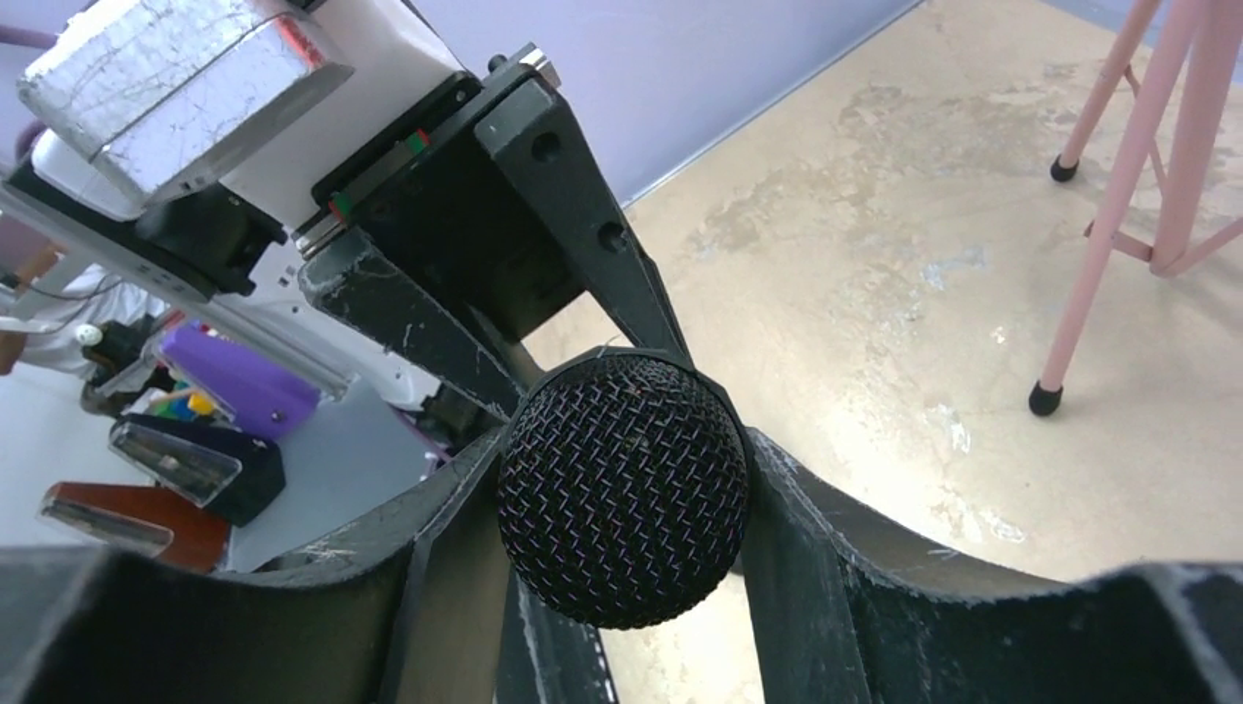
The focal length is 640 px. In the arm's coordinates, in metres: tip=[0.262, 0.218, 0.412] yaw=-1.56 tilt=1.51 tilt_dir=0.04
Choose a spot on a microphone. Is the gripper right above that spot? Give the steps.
Microphone: pixel (623, 490)
Where the gripper would land: below the picture
Gap right in the picture ~ 0.018 m
Gap up in the picture ~ -0.024 m, after correcting for the viewing angle (in raw pixels, the point is above the landing spot)
Picture right, in the arm's axes = (cos(yaw), sin(yaw)) = (cos(-1.56), sin(-1.56)) = (0.011, -1.000)
Picture up, in the arm's axes = (-sin(yaw), cos(yaw)) = (1.000, 0.011)
Move = gap right * picture right + gap up * picture up = 0.018 * (0.011, -1.000) + (-0.024) * (1.000, 0.011) = (-0.024, -0.018) m
New position = tip + move = (0.262, 0.218) + (-0.024, -0.018) = (0.238, 0.200) m
Distance to move = sqrt((-0.024)**2 + (-0.018)**2) = 0.030 m
Lined up (within 0.02 m)? 0.030 >= 0.02, so no
